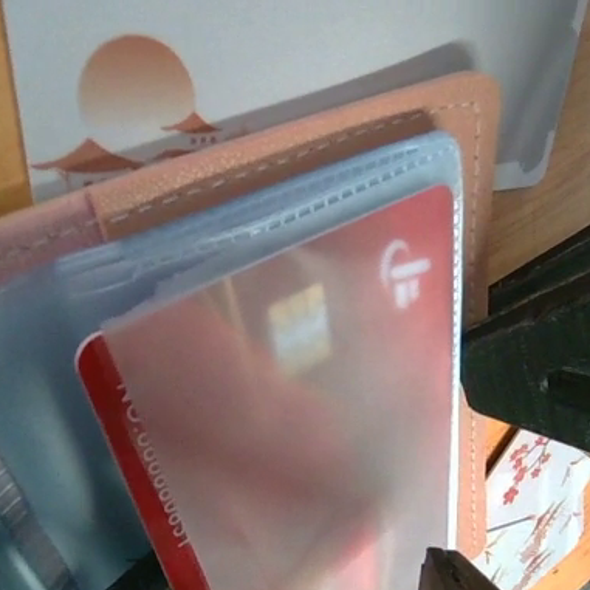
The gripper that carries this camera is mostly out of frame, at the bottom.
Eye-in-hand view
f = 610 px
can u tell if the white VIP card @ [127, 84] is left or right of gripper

Left

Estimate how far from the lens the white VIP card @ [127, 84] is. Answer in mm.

About 63mm

